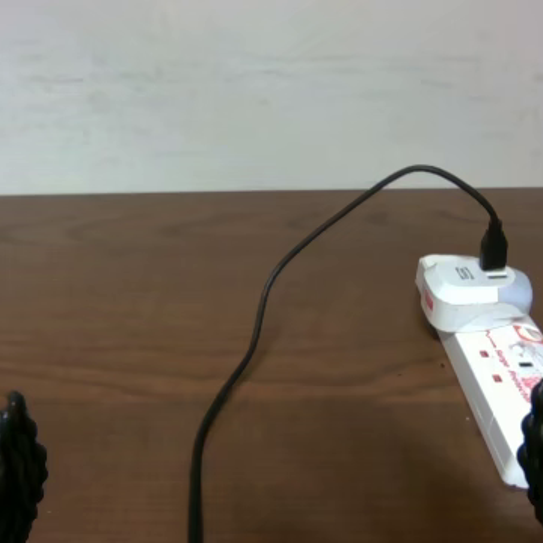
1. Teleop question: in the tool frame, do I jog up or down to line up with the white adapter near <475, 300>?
Down
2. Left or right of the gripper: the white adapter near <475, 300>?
right
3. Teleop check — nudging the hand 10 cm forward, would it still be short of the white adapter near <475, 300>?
Yes
